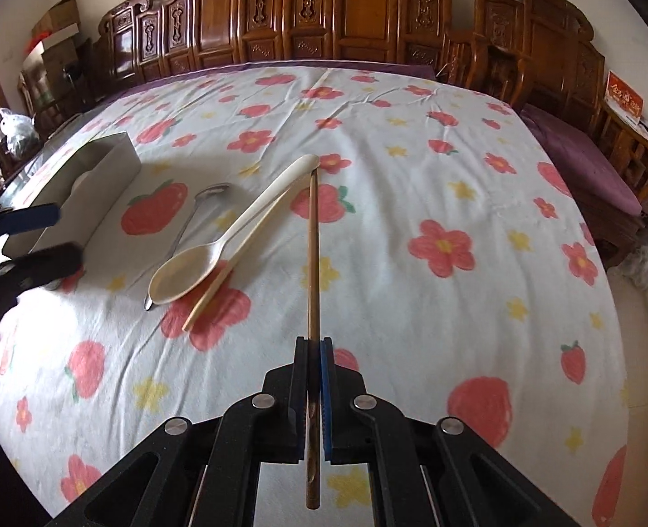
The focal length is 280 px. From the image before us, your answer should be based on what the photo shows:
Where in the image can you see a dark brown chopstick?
(314, 249)

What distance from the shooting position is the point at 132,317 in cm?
16.8

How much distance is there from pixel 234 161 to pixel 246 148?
2.7 cm

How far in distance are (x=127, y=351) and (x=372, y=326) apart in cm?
16.8

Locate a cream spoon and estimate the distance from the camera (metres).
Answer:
[188, 276], 0.186 metres

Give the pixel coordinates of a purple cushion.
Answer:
[587,162]

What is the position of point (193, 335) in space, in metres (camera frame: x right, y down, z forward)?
(-0.084, 0.045, 0.162)

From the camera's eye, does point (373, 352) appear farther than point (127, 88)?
No

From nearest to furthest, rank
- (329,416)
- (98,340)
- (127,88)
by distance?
(329,416) → (98,340) → (127,88)

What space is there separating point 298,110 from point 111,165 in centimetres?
25.2

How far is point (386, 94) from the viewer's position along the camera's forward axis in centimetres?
39.1

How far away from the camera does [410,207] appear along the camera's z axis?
8.89 inches

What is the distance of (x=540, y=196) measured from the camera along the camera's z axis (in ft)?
0.810

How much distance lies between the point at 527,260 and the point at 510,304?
5.5 centimetres

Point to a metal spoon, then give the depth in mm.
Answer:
[211, 191], 245 mm

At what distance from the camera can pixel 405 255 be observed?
0.644 ft

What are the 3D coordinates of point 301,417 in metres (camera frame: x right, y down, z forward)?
(-0.006, 0.044, 0.072)

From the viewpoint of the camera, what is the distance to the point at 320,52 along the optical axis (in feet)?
3.070

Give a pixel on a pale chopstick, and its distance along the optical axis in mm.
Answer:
[223,273], 187 mm

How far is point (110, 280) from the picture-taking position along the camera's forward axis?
18.8cm

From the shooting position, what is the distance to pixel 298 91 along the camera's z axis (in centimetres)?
39.7

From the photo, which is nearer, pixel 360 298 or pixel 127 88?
pixel 360 298
